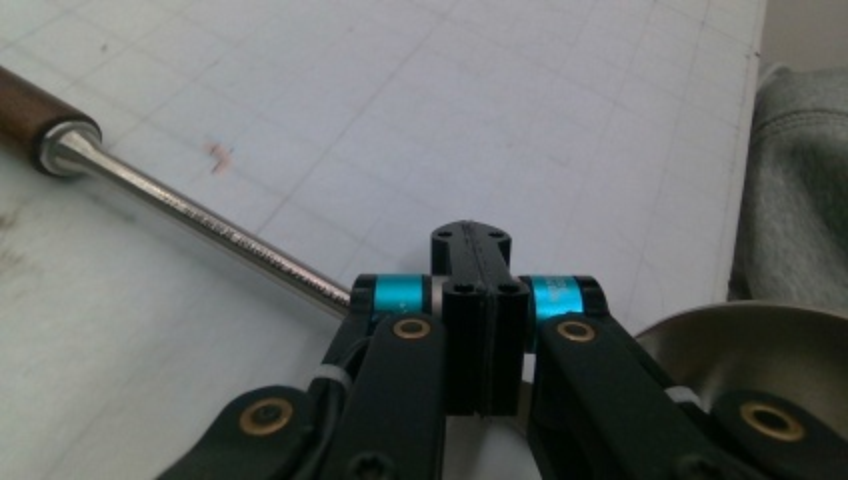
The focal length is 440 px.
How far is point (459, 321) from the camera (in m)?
0.074
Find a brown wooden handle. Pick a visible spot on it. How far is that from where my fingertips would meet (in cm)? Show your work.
Where the fingertips would meet: at (461, 268), depth ≈ 11.4 cm
Brown wooden handle: at (33, 111), depth ≈ 10.1 cm
Ahead = object depth - fingertip depth = 10.1 - 11.4 = -1.3 cm
Right of the fingertips ≈ -10.1 cm
Down from the fingertips ≈ -3.8 cm
Straight-line distance = sqrt(ahead^2 + right^2 + down^2) = sqrt((-1.3)^2 + (-10.1)^2 + (-3.8)^2) = 10.9 cm
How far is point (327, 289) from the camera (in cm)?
10.0
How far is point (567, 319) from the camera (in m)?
0.070
